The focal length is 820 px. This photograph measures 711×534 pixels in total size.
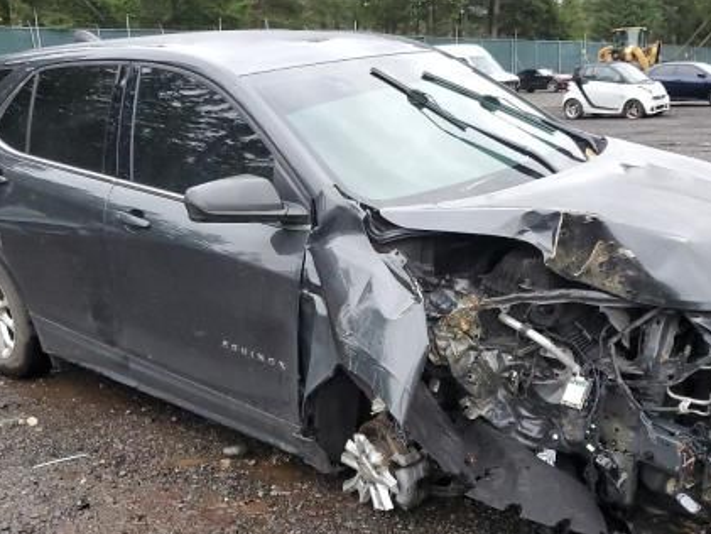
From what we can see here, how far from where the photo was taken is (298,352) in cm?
307

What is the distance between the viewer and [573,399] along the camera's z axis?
2461mm

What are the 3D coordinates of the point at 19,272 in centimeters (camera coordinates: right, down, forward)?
(-175, 4, 439)

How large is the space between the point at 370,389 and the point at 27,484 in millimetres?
1848

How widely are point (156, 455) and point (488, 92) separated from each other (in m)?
2.42

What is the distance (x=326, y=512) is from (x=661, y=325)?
1.56 meters

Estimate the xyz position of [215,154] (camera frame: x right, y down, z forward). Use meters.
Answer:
(-0.57, -0.46, 3.44)

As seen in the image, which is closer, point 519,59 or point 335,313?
point 335,313

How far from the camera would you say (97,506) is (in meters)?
3.45

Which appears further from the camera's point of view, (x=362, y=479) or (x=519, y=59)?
(x=519, y=59)

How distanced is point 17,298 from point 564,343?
314cm

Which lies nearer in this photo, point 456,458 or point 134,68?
point 456,458

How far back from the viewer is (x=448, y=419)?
2780mm

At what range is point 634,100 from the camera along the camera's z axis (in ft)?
70.6

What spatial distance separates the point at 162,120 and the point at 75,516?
1.72 meters

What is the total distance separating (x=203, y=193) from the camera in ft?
9.86

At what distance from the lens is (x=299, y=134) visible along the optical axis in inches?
127

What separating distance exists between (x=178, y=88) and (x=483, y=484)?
2.11m

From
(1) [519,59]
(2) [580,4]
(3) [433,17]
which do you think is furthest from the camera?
(2) [580,4]

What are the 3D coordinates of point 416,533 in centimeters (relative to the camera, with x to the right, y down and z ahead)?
(23, 102, 308)

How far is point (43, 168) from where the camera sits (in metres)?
4.18

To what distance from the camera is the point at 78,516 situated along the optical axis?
3382 millimetres

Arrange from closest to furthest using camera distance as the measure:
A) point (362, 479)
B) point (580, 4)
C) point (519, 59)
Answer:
1. point (362, 479)
2. point (519, 59)
3. point (580, 4)
